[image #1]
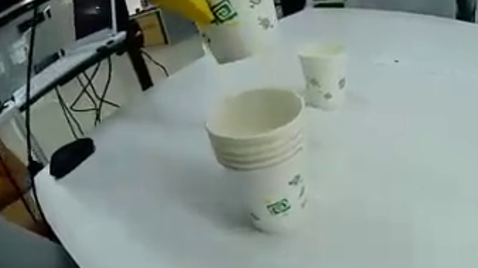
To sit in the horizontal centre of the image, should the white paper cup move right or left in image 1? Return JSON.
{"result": "left"}
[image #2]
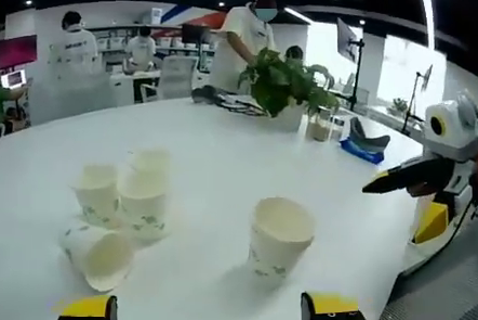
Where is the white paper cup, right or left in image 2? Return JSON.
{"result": "left"}
